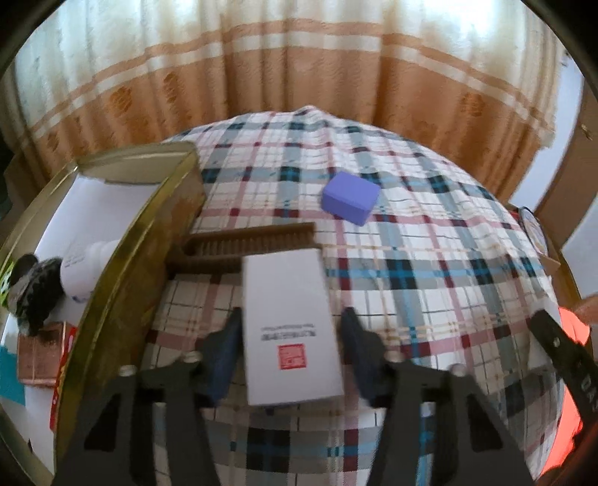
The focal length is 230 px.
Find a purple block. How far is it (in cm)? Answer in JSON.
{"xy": [350, 200], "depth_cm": 16.1}
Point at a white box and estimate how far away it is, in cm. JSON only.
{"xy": [290, 325], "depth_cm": 9.7}
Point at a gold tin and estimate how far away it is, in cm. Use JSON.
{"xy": [127, 262], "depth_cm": 9.2}
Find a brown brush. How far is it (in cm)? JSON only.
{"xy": [247, 247], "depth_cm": 13.9}
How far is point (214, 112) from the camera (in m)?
0.431
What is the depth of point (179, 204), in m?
0.142
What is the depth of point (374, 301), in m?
0.132
